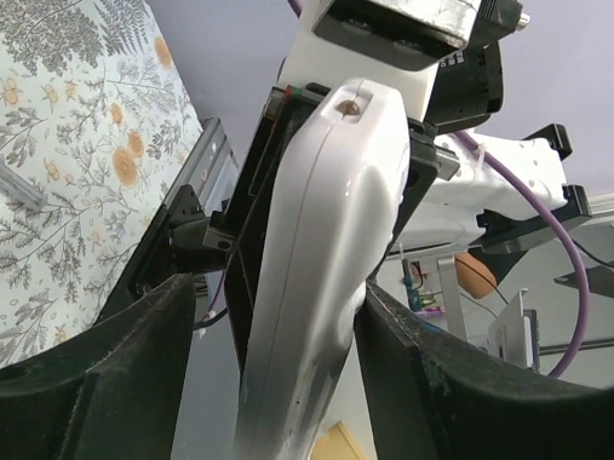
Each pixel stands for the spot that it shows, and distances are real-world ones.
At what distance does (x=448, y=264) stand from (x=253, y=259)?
2.224ft

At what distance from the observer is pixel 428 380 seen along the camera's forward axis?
0.078 metres

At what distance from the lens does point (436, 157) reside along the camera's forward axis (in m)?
0.175

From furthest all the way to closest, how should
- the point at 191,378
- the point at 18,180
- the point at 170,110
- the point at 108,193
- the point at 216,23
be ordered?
the point at 216,23 > the point at 170,110 > the point at 191,378 > the point at 108,193 > the point at 18,180

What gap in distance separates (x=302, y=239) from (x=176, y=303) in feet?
0.161

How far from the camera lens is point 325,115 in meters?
0.095

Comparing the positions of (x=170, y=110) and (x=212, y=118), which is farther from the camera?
(x=212, y=118)

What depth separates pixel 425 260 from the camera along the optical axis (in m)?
0.825

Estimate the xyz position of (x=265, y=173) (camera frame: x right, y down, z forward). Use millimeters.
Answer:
(-17, -22, 189)

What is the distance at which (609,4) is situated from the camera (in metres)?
0.612

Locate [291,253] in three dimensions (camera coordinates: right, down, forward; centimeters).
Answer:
(-0.3, 0.5, 9.2)

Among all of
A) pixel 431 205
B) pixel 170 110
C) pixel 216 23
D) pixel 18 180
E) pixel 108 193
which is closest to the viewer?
pixel 18 180

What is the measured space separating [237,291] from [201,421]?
37.3 centimetres

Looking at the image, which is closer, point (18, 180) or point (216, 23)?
point (18, 180)

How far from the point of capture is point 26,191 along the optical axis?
0.321 meters

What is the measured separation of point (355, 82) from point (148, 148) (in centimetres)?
45.9

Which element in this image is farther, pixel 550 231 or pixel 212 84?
pixel 212 84

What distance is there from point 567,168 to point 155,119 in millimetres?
623

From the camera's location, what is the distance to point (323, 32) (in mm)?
160

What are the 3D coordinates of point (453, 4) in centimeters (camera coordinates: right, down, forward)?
(4.1, -6.3, 13.4)

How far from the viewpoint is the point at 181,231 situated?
0.516 m

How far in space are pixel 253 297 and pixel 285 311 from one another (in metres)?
0.096

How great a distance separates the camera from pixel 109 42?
484 millimetres
